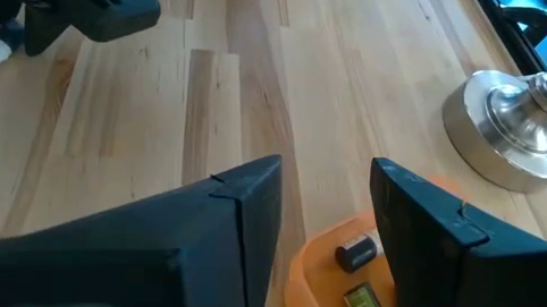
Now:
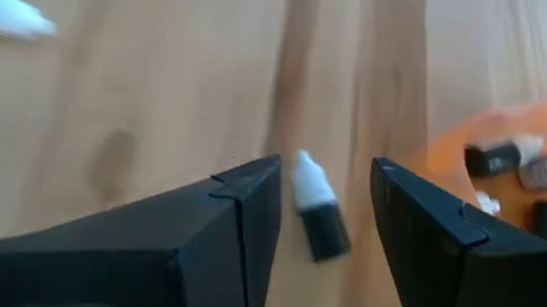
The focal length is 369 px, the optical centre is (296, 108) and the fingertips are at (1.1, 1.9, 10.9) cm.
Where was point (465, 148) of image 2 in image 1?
[335, 250]
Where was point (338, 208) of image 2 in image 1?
out of view
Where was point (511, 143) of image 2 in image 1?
[368, 238]
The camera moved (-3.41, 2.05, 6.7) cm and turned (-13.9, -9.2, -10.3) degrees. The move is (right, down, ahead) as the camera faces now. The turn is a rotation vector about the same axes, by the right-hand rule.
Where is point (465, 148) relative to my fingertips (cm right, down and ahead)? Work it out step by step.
Same point in image 1: (335, 250)
Lens distortion: small
Without the rotation = (335, 250) rotated by (13.9, 9.2, 10.3) degrees = (374, 166)
Shift in x = 374 - 465 = -91 px
Pixels from centre = 374 - 296 = 78 px
Depth = (focal length * move right - pixels from centre * move ahead) / shift = (369 * (-3.41) - 78 * 6.7) / (-91) = (-1258.29 - 522.6) / (-91) = -1780.89 / (-91) = 19.6 cm
Right of the camera = (x - centre x) * depth / focal length = (465 - 296) * 19.6 / 369 = 9.0 cm
Down from the camera = (y - centre y) * depth / focal length = (148 - 108) * 19.6 / 369 = 2.1 cm
From the fingertips = (right, down, depth) - fingertips = (9.0, 2.1, 19.6) - (1.1, 1.9, 10.9) = (7.9, 0.2, 8.7) cm
Would closing now pinch that exact spot? no
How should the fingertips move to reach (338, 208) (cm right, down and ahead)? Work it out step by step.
Same point in image 1: out of view, so can't triangulate
Depth: about 17.0 cm
Right of the camera = (x - centre x) * depth / focal length = (338 - 296) * 17.0 / 369 = 1.9 cm
Down from the camera = (y - centre y) * depth / focal length = (208 - 108) * 17.0 / 369 = 4.6 cm
From the fingertips = (right, down, depth) - fingertips = (1.9, 4.6, 17.0) - (1.1, 1.9, 10.9) = (0.8, 2.7, 6.1) cm
Would closing now pinch that exact spot? no
